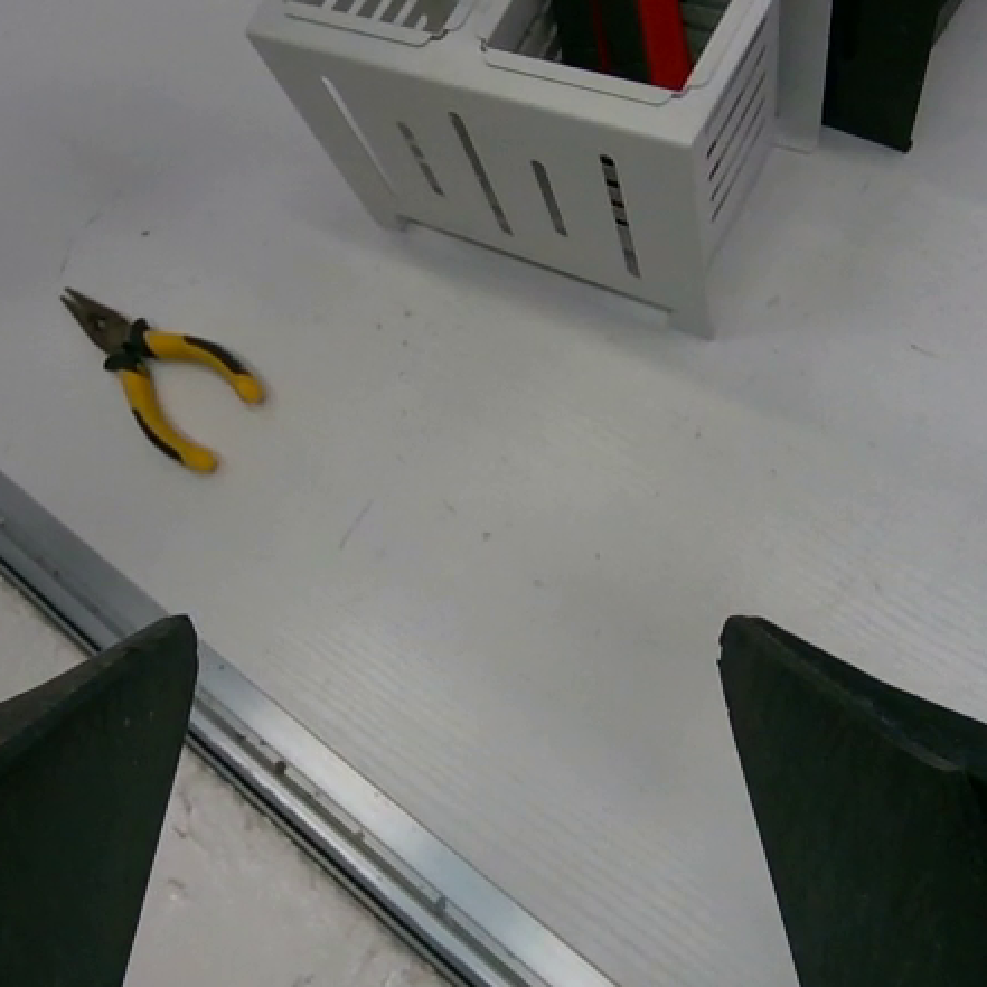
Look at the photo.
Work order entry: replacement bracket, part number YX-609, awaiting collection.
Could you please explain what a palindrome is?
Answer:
A palindrome is a word or phrase that reads the same forwards and backwards, such as "level".
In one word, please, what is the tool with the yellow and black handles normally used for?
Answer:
Gripping
Which way is the point at (645, 16), left or right of the gripper jaws?
Answer:
Right.
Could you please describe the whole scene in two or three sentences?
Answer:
A pair of pliers with yellow and black handles lies open on a pale, slightly marked surface, near a light grey slotted container holding something red and dark. A metal rail runs diagonally across the lower left. Two dark gripper fingers reach in from the lower corners.
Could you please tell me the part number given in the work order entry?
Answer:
The part number is YX-609.
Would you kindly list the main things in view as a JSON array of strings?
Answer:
["pliers", "slotted container", "red and dark item in the container", "metal rail", "pale surface", "gripper fingers"]
